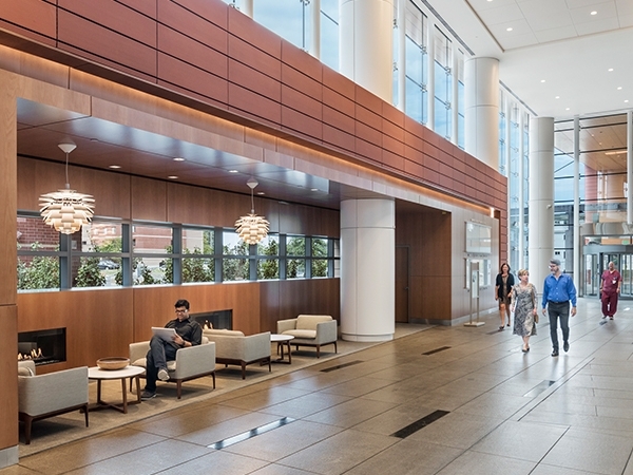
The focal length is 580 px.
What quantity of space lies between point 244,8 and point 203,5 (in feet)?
8.44

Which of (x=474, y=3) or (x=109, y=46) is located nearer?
(x=109, y=46)

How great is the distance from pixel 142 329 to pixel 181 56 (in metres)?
4.58

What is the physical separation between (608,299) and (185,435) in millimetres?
14791

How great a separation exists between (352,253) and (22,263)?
6343mm

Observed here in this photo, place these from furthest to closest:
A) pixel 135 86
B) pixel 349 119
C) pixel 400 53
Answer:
pixel 400 53, pixel 349 119, pixel 135 86

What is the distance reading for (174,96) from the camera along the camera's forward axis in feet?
22.6

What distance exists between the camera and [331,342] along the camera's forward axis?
10445 millimetres

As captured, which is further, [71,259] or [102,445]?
[71,259]

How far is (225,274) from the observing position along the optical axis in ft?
38.3

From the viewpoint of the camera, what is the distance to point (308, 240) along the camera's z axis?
574 inches

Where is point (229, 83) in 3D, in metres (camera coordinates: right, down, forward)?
(-1.16, -2.05, 7.67)

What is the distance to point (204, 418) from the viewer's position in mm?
6273

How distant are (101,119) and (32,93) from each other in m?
0.76

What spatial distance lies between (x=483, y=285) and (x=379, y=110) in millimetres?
8692

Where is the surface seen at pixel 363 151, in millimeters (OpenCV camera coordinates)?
(894, -1638, 10953)

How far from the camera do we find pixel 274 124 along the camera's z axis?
336 inches

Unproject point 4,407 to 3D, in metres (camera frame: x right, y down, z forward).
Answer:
(-2.57, 1.40, 4.74)

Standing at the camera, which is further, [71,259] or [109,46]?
[71,259]

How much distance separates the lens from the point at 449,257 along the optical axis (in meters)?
15.3

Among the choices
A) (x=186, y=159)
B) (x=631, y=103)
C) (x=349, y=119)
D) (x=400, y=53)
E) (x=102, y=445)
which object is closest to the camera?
(x=102, y=445)

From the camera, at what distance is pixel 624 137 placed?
2642cm

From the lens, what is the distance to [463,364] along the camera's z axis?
9586mm
